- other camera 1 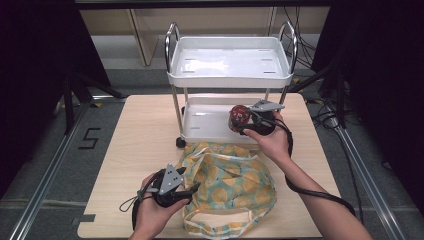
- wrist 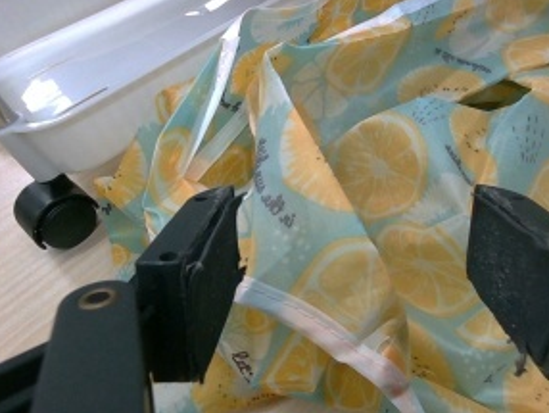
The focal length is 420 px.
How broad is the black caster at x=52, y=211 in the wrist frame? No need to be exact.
I'd say 0.04 m.

